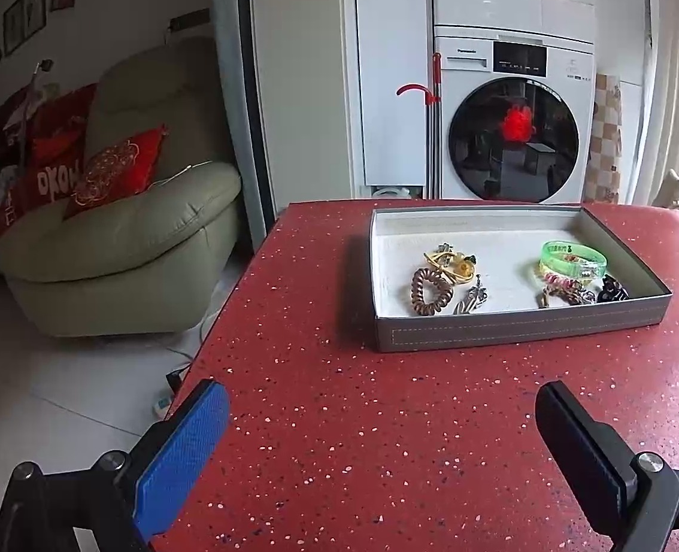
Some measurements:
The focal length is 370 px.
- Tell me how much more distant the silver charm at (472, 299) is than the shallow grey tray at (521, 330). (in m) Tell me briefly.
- 0.053 m farther.
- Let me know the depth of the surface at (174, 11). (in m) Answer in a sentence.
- I'd estimate 1.467 m.
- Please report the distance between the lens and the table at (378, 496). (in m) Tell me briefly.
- Maybe 0.189 m.
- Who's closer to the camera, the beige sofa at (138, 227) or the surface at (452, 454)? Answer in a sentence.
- Pretty sure it's the surface at (452, 454).
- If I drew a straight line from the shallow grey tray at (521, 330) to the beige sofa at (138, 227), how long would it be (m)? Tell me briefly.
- 0.899 m or so.
